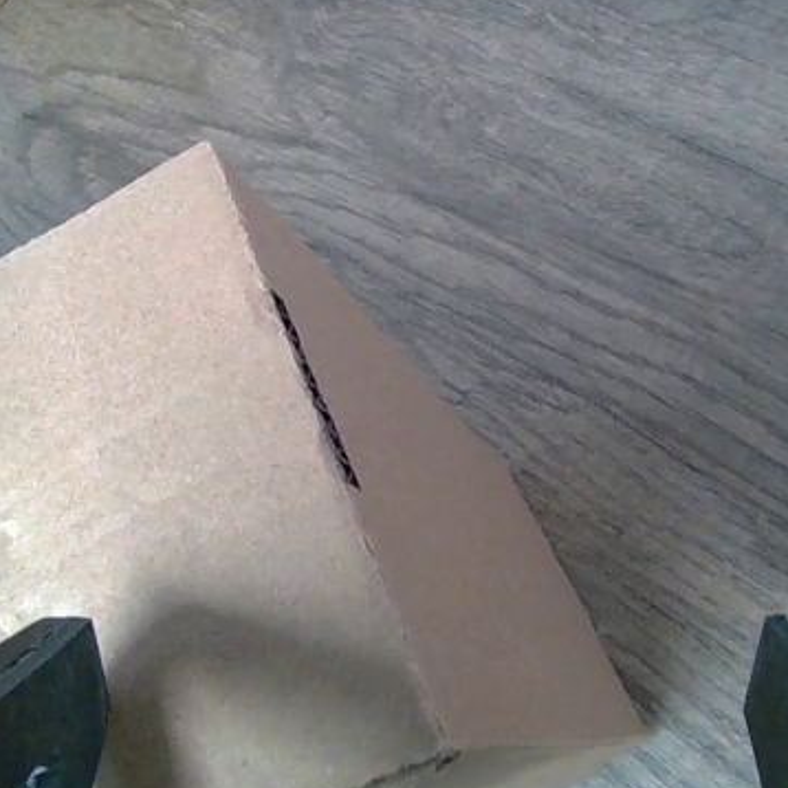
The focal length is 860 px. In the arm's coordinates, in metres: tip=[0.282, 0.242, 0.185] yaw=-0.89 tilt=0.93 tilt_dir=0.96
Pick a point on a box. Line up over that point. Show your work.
Box: at (357, 665)
Where the gripper would land: (428, 668)
Offset right in the picture ≈ -0.004 m
Offset up in the picture ≈ 0.000 m
Picture right, in the arm's axes = (cos(yaw), sin(yaw)) = (cos(-0.89), sin(-0.89)) = (0.629, -0.777)
Picture up, in the arm's axes = (-sin(yaw), cos(yaw)) = (0.777, 0.629)
Move = offset right × picture right + offset up × picture up = -0.004 × (0.629, -0.777) + 0.000 × (0.777, 0.629) = (-0.003, 0.003) m
Goal = tip + move = (0.282, 0.242) + (-0.003, 0.003) = (0.279, 0.245) m
Distance to move = √((-0.003)² + 0.003²) = 0.004 m
Already lined up (within 0.02 m)? 0.004 < 0.02, so yes
